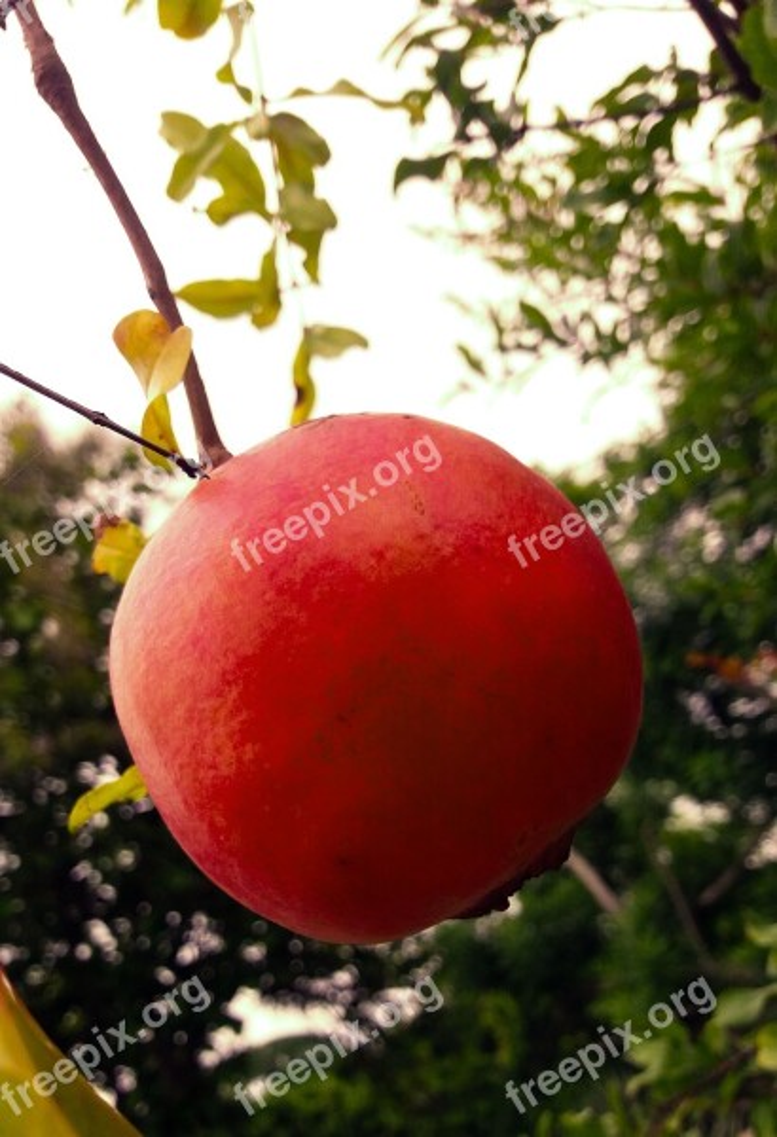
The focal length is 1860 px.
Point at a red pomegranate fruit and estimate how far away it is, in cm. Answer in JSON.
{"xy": [376, 677], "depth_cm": 30.1}
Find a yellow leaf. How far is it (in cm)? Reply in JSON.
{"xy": [154, 351], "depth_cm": 34.2}
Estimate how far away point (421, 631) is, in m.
0.304
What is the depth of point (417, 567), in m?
0.307
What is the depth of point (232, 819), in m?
0.311
